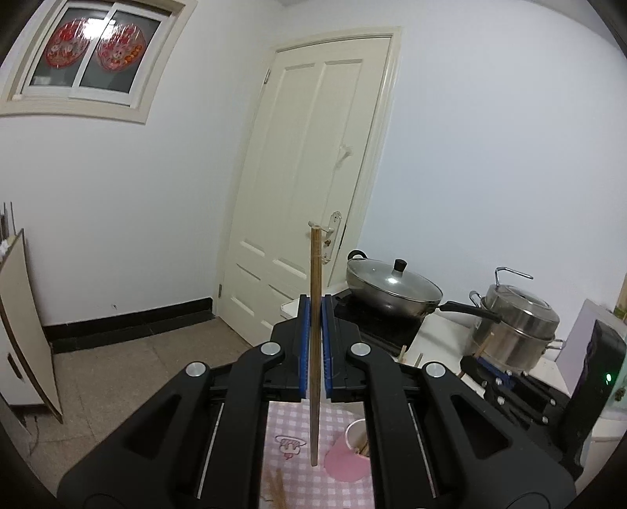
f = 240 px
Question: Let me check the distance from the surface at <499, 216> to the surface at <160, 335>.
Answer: 188.6cm.

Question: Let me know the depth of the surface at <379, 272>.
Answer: 72.4cm.

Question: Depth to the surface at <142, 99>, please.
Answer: 86.6cm.

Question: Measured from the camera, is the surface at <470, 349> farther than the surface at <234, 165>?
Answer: No.

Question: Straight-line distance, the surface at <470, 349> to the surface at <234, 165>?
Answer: 158.2cm.

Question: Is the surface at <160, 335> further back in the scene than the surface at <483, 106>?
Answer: Yes.

